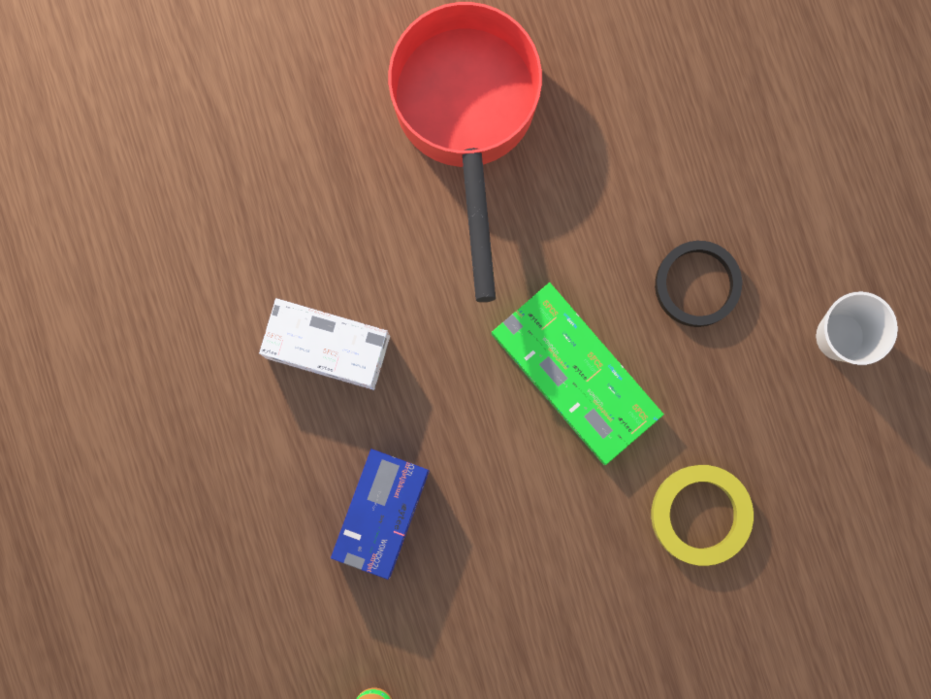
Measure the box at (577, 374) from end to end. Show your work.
Actual size ≈ 19.5 cm
Endpoints: (520, 308), (633, 439)
Apparent size = √((633 − 520)² + (439 − 308)²) = 173 px
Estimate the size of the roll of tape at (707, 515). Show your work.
Actual size ≈ 11.3 cm
Endpoints: (652, 515), (753, 515)
Apparent size = 753 − 652 = 101 px
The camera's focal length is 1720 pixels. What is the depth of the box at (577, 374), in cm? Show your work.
Depth = focal length × actual size / apparent size = 1720 × 19.5 / 173 = 193.9 cm
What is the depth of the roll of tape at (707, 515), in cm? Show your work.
Depth = focal length × actual size / apparent size = 1720 × 11.3 / 101 = 192.4 cm
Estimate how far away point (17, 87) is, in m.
2.00
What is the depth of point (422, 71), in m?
2.00
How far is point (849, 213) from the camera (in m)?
1.99
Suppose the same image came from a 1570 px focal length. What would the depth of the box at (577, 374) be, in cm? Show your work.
Depth = focal length × actual size / apparent size = 1570 × 19.5 / 173 = 177.0 cm
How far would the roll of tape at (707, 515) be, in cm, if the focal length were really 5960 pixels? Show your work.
Depth = focal length × actual size / apparent size = 5960 × 11.3 / 101 = 666.8 cm
